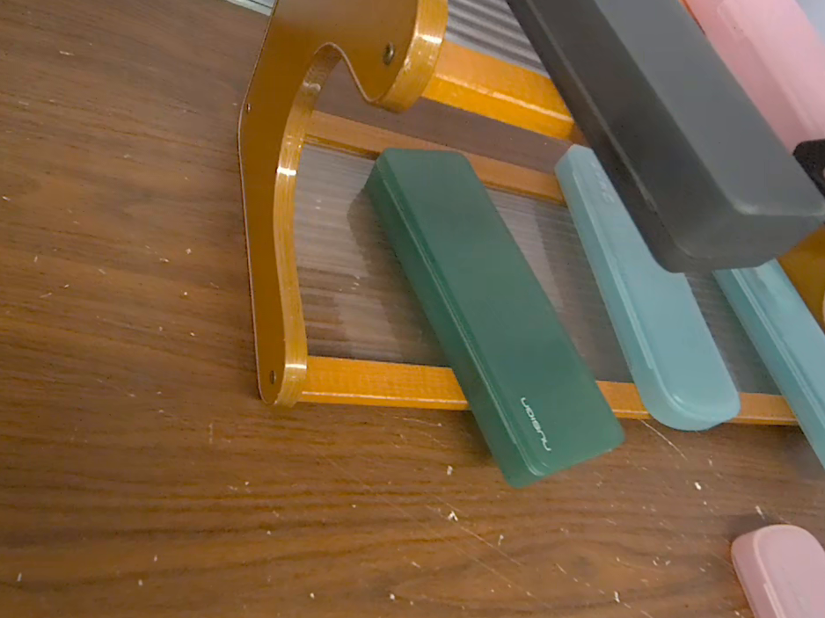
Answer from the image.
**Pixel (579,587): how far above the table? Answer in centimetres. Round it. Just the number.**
0

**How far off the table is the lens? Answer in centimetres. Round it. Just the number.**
26

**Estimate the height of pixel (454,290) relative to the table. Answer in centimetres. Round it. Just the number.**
5

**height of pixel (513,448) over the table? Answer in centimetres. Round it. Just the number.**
4

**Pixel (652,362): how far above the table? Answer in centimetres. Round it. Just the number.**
4

